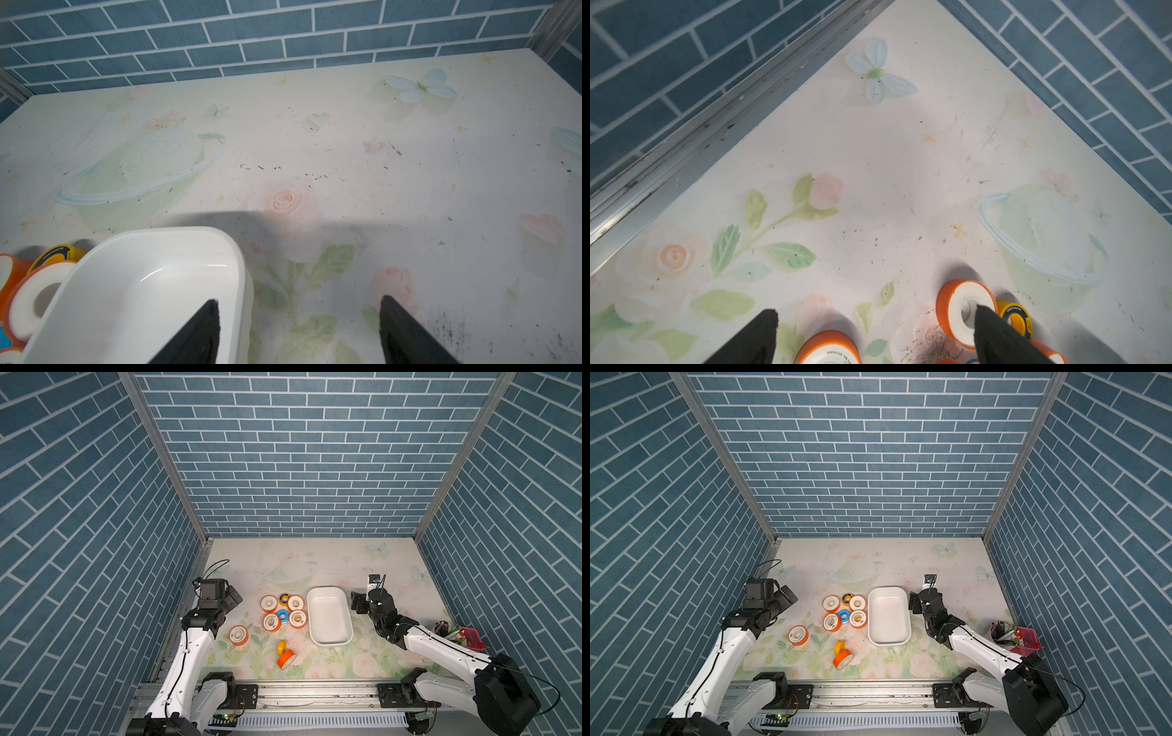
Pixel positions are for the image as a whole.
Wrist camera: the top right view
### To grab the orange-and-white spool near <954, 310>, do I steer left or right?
right

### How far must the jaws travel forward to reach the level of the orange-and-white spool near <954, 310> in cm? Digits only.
9.5

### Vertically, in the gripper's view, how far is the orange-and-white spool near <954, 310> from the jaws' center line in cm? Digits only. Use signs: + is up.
-13.5

